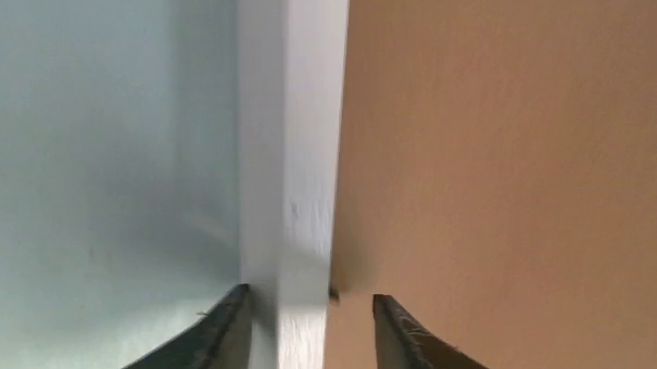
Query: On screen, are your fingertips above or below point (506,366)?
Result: above
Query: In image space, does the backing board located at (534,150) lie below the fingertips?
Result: no
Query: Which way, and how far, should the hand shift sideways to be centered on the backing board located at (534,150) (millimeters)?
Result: 85 millimeters to the right
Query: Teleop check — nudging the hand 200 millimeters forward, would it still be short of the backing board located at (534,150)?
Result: no
